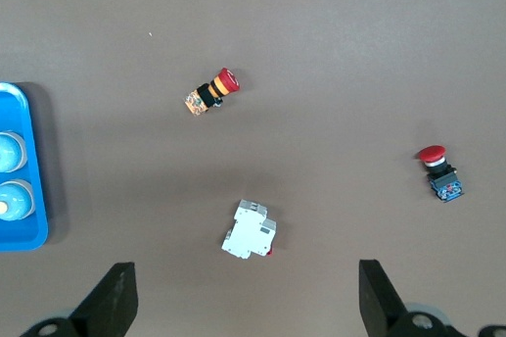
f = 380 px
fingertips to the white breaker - 0.416 meters
